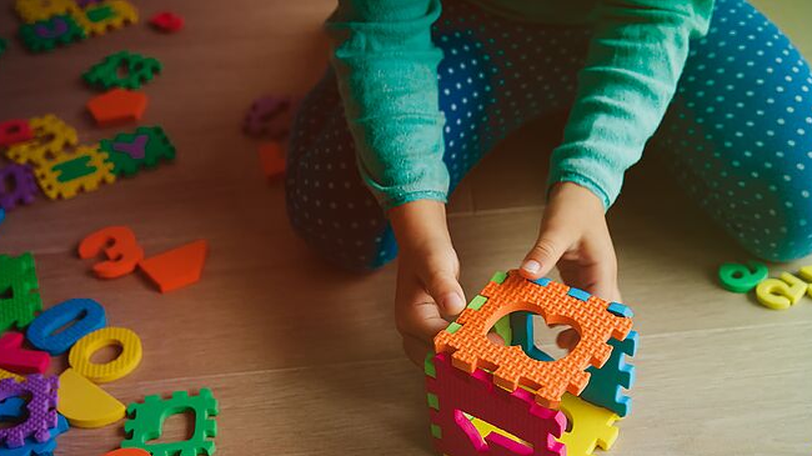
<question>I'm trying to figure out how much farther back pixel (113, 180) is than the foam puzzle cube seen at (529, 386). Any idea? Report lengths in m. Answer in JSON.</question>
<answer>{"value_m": 0.402}</answer>
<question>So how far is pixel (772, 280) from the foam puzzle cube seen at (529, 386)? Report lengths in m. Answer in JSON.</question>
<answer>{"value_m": 0.328}</answer>
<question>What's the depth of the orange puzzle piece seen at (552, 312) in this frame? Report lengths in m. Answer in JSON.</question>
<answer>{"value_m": 1.023}</answer>
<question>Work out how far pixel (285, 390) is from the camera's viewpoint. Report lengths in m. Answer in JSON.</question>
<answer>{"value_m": 1.169}</answer>
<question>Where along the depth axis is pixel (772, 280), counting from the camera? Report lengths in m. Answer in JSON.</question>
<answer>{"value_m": 1.215}</answer>
